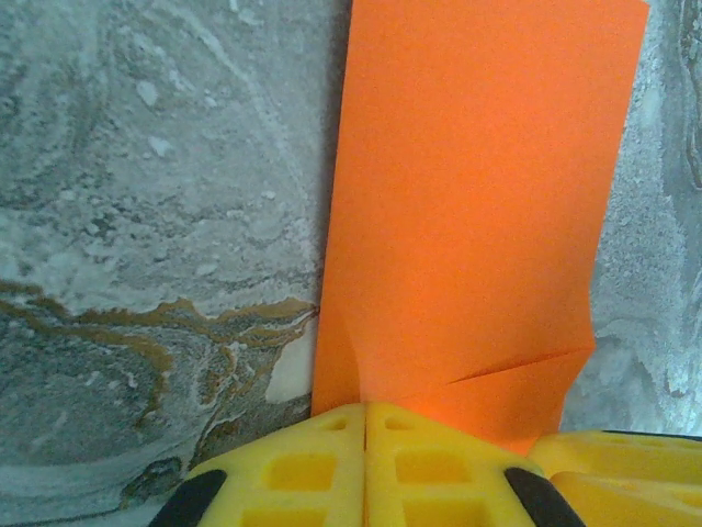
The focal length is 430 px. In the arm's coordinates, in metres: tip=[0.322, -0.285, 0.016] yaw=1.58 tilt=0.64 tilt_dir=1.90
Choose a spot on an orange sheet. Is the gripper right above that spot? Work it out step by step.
Orange sheet: at (484, 110)
Spot straight below the gripper: (360, 424)
Error right in the image ≈ 0.030 m
Error up in the image ≈ 0.066 m
Image right, in the arm's axes = (cos(yaw), sin(yaw)) = (cos(1.58), sin(1.58)) = (-0.009, 1.000)
Image up, in the arm's axes = (-sin(yaw), cos(yaw)) = (-1.000, -0.009)
Move = error right × image right + error up × image up = 0.030 × (-0.009, 1.000) + 0.066 × (-1.000, -0.009) = (-0.066, 0.029) m
Target = tip + move = (0.322, -0.285) + (-0.066, 0.029) = (0.256, -0.256) m
Length of the move = √((-0.066)² + 0.029²) = 0.072 m
Lined up (within 0.02 m)? 0.072 ≥ 0.02, so no
